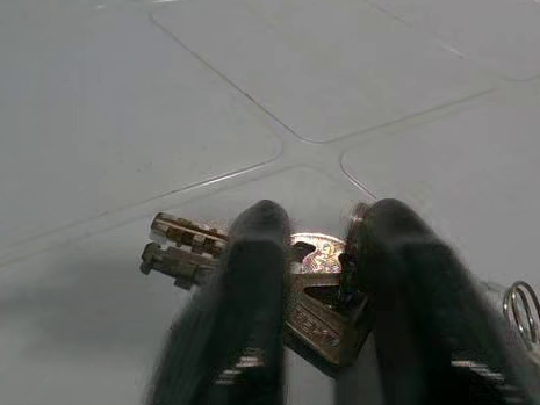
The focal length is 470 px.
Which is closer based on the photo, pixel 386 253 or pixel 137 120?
pixel 386 253

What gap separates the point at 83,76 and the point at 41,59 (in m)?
0.017

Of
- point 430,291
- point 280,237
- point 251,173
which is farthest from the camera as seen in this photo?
point 251,173

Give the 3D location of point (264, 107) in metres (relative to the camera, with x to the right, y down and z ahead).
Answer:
(-0.002, -0.033, 0.163)

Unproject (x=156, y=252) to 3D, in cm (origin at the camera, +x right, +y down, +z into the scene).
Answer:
(-2.7, 1.2, 11.4)

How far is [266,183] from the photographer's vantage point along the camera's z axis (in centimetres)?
13.7

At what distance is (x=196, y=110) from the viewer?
0.156 metres

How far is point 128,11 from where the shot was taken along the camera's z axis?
197 mm

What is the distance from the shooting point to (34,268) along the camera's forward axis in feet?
0.358

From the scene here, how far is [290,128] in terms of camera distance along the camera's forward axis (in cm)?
15.7

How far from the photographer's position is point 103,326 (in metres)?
0.101

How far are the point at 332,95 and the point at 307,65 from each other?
21 millimetres

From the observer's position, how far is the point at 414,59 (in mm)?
203

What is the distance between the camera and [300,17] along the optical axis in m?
0.215

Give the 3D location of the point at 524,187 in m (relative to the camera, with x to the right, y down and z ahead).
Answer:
(0.082, -0.005, 0.151)

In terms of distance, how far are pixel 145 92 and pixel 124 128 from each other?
0.067 ft

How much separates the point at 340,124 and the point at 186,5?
0.097 m

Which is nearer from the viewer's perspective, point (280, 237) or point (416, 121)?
point (280, 237)

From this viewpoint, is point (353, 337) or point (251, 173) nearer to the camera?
point (353, 337)

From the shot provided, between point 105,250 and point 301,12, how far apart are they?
15.5cm

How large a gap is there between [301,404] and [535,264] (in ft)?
0.258

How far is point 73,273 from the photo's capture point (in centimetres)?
10.9

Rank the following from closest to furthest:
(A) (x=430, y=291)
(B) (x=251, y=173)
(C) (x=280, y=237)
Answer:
(A) (x=430, y=291) → (C) (x=280, y=237) → (B) (x=251, y=173)
